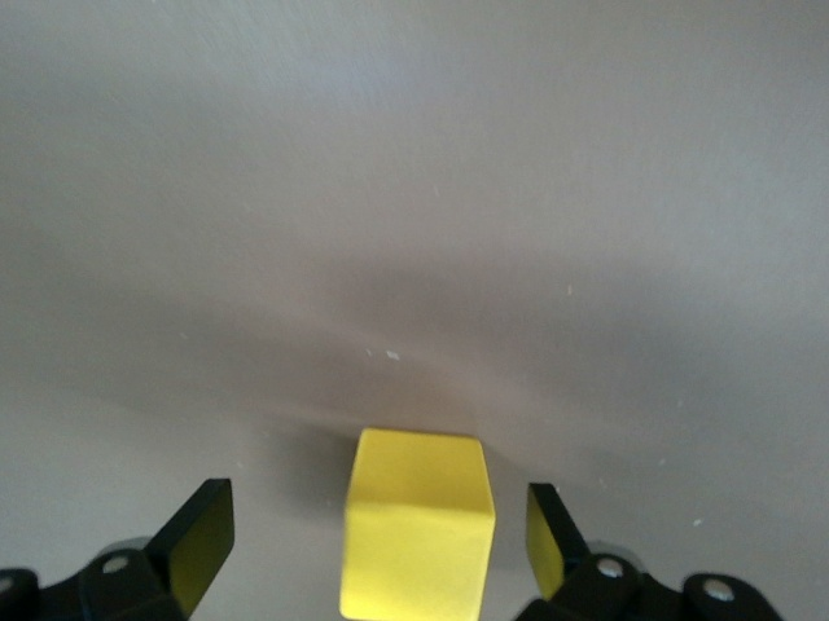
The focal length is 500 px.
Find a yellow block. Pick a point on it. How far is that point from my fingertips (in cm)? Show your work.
Where the fingertips would meet: pixel (384, 494), depth ≈ 16.4 cm
Yellow block: pixel (419, 507), depth ≈ 16.6 cm
Forward = object depth − fingertip depth = 16.6 − 16.4 = 0.2 cm
Right of the fingertips ≈ 1.1 cm
Down from the fingertips ≈ 0.5 cm
Distance = √(forward² + right² + down²) = √(0.2² + 1.1² + 0.5²) = 1.2 cm
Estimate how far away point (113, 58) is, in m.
0.170
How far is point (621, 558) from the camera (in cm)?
10.5
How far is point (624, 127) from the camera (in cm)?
16.9
